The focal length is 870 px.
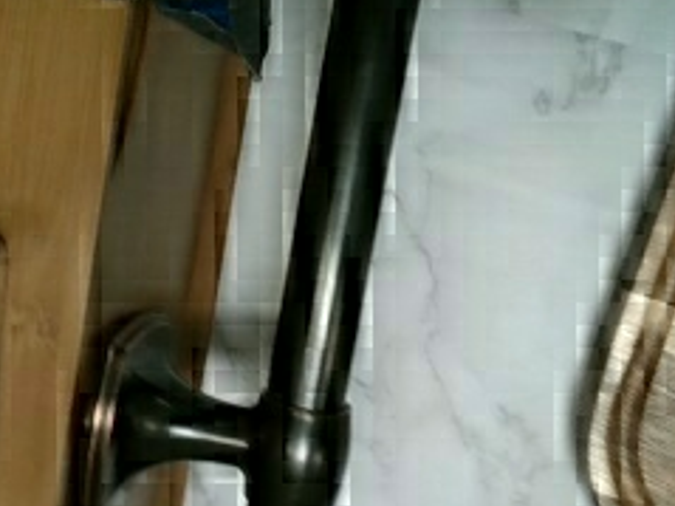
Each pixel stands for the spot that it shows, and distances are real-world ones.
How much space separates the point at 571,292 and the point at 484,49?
8.5 cm

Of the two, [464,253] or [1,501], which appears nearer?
[1,501]

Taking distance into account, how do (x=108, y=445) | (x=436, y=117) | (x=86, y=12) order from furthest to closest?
(x=436, y=117) → (x=108, y=445) → (x=86, y=12)

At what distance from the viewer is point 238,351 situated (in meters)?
0.304

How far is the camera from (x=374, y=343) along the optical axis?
30.1 cm

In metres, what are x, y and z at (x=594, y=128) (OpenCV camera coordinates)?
(0.084, -0.041, 0.287)

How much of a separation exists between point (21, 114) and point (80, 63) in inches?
0.64

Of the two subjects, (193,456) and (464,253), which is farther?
(464,253)

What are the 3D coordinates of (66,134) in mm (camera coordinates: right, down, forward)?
(-55, -24, 176)

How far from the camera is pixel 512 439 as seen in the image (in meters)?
0.298

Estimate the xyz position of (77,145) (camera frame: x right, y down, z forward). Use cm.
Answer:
(-5.3, -2.2, 17.6)

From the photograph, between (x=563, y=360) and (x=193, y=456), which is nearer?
(x=193, y=456)

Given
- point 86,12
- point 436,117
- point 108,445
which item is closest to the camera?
point 86,12

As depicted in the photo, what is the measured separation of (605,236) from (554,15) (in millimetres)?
74

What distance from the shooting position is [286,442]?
0.722 feet

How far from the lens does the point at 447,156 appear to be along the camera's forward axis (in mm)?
294

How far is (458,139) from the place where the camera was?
0.293m

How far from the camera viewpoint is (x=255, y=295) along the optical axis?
0.993 feet

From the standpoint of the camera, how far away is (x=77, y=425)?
193 mm

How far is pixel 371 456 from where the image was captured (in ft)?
0.999

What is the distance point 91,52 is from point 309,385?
97mm

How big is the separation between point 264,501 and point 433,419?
0.311ft
